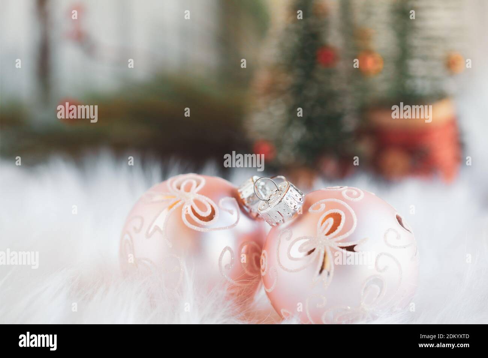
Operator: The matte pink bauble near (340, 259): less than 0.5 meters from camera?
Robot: yes
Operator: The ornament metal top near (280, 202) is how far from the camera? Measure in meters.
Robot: approximately 0.246 meters
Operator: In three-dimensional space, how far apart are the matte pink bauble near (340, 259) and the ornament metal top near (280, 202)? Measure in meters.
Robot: approximately 0.030 meters
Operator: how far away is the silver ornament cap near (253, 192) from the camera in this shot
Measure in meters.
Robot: approximately 0.263 meters
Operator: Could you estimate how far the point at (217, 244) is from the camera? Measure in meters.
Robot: approximately 0.255 meters
